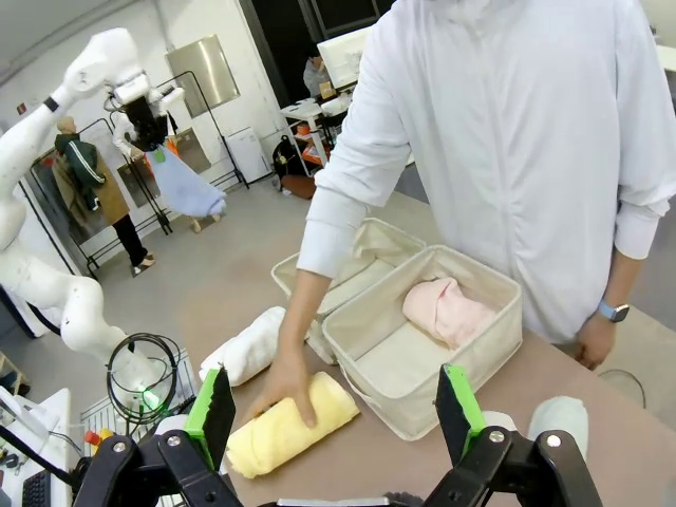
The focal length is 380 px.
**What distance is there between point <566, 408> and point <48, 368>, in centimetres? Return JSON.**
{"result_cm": 373}

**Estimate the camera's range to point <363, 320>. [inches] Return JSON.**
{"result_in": 27}

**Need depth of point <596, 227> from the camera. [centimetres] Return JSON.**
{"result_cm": 47}

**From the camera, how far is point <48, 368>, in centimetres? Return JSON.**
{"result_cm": 265}

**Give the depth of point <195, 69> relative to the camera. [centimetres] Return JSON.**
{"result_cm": 381}

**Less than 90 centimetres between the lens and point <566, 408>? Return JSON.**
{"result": true}

